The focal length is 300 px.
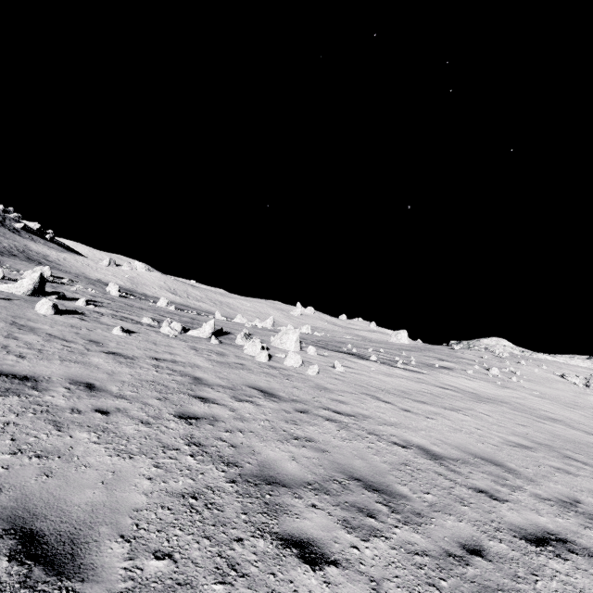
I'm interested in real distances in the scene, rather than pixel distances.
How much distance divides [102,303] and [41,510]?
20.6 meters

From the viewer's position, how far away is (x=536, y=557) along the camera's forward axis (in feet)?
13.0

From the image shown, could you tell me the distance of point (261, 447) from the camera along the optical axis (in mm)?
5105

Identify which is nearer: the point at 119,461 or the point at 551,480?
the point at 119,461

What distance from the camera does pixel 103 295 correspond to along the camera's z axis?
27.1m

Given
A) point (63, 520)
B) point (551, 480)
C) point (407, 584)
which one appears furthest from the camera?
point (551, 480)

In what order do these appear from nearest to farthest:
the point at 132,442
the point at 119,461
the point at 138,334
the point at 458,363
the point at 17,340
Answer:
the point at 119,461 < the point at 132,442 < the point at 17,340 < the point at 138,334 < the point at 458,363

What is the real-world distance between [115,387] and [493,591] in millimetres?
6735

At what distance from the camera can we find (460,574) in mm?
3338

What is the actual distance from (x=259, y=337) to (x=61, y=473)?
15.0 m

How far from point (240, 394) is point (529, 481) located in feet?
22.1

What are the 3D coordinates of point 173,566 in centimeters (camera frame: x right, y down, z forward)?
(-109, 239, 263)

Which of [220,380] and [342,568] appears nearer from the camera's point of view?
[342,568]

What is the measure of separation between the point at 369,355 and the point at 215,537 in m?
18.0

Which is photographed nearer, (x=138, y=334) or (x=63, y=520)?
(x=63, y=520)

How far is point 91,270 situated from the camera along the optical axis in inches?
2633

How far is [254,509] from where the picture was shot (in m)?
3.59

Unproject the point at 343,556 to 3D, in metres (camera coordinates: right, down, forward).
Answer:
(0.50, 2.80, 3.20)

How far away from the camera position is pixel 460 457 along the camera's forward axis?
6.80 m

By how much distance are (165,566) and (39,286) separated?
1876 cm

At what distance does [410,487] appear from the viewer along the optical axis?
496 cm

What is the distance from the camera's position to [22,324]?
31.1ft

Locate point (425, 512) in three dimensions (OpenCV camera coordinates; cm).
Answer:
(190, 318, 435)
